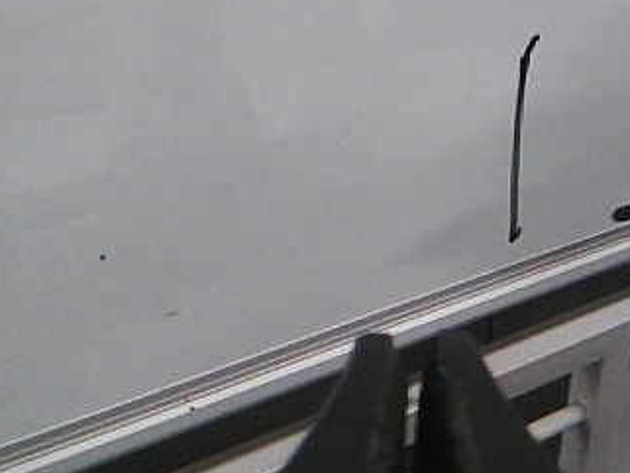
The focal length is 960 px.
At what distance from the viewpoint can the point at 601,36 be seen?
0.361 m

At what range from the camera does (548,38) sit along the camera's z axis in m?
0.348

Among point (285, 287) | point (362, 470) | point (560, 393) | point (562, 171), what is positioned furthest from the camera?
point (560, 393)

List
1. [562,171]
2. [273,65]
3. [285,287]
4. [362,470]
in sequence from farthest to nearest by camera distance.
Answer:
[562,171]
[285,287]
[273,65]
[362,470]

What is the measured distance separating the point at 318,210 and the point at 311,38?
65 millimetres

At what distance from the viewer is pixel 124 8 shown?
0.271 m

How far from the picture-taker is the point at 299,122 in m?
0.316

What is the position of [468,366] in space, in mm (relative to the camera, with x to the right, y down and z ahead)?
(16, 13, 102)

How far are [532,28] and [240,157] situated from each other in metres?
0.118

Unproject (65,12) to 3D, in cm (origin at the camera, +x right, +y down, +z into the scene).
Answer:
(-6.7, -6.0, 26.5)

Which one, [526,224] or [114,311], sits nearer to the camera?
[114,311]

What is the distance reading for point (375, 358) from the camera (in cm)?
10.4

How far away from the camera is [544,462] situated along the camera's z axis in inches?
3.33

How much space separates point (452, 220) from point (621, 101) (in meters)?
0.088

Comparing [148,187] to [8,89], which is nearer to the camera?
[8,89]

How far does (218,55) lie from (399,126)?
0.076 m

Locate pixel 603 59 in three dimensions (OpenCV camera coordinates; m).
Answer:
(0.113, -0.069, 0.368)

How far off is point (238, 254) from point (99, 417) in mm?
69

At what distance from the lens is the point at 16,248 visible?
0.294 metres

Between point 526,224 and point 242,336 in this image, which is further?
point 526,224

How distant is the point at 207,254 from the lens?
0.326 metres

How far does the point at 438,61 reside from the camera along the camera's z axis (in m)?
0.330

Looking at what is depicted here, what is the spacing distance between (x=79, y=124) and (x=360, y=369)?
0.656 feet
